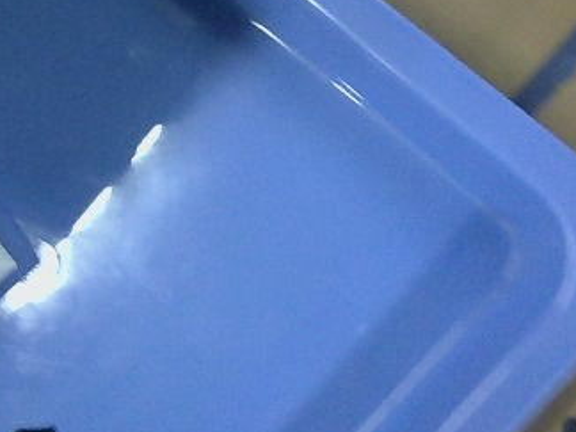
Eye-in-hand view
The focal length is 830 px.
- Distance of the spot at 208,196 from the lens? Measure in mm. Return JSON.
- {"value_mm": 264}
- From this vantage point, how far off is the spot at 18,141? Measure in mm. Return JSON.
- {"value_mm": 276}
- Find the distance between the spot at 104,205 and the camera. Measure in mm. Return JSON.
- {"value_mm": 270}
